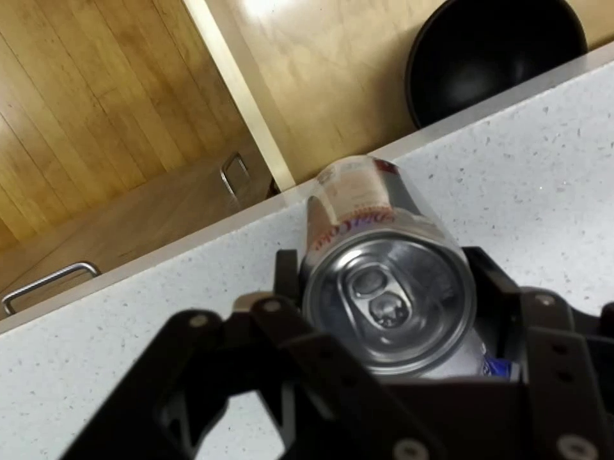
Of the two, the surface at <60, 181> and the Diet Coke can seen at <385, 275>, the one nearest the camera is the Diet Coke can seen at <385, 275>.
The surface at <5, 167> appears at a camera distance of one thousand one hundred sixty-two millimetres.
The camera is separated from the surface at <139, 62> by one thousand sixty-one millimetres.
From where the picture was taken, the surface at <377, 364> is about one hundred fifty-four millimetres away.
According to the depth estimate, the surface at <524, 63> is three hundred forty-four millimetres from the camera.
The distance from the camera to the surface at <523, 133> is two hundred fifty-two millimetres.
